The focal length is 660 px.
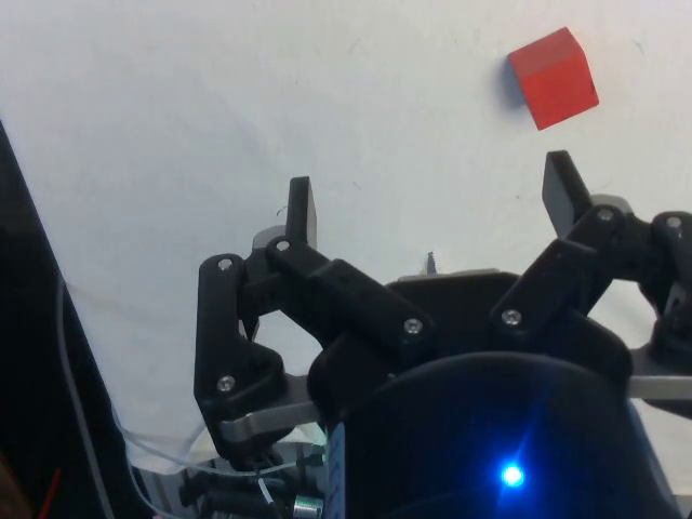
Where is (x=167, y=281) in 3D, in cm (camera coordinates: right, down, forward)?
(-19.0, 1.1, 69.0)

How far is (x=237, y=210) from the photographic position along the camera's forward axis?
633mm

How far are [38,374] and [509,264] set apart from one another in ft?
2.83

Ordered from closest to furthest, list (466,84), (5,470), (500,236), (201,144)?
(466,84)
(201,144)
(500,236)
(5,470)

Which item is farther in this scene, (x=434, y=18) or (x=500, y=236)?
(x=500, y=236)

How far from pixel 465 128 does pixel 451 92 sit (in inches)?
1.43

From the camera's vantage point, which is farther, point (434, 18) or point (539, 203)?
point (539, 203)

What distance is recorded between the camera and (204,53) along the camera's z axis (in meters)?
0.54

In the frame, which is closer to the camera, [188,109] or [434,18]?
[434,18]

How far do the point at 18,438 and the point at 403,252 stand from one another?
0.77 meters

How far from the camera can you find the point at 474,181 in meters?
0.61

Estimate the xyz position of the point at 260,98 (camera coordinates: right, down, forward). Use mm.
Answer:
(-75, -147, 561)

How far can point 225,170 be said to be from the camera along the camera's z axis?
0.60m

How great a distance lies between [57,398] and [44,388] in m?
0.04

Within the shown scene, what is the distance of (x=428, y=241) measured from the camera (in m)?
0.65

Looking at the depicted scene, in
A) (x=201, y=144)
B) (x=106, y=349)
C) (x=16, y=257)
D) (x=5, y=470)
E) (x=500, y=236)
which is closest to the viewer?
(x=201, y=144)

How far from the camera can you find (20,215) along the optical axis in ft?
4.74

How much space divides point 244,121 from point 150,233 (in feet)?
0.52

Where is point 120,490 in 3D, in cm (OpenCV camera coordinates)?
(-34.2, 32.9, 99.7)

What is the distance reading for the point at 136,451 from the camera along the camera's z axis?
869 mm

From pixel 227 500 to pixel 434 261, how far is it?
0.46m

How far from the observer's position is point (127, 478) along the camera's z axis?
97.2 cm

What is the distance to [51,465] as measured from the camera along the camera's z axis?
43.50 inches
